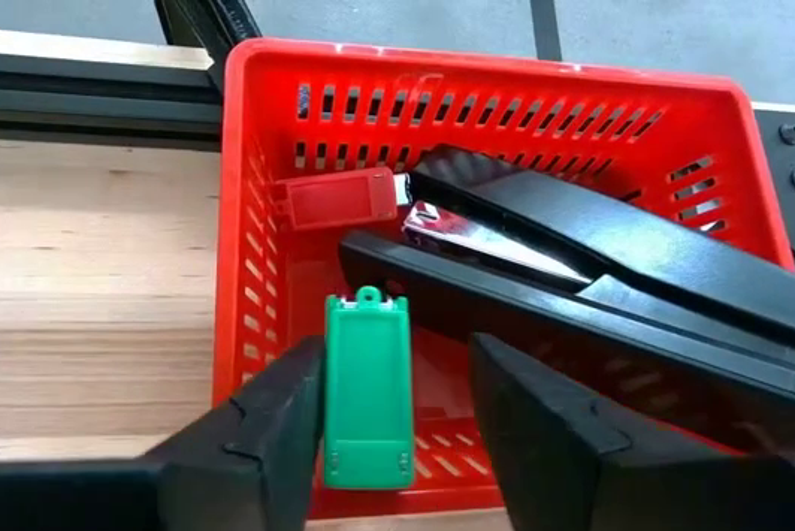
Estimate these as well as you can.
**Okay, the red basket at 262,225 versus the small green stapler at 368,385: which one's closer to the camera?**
The closer one is the small green stapler.

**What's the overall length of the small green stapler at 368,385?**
It measures roughly 0.04 metres.

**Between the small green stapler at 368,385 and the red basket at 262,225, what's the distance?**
Roughly 0.06 metres.

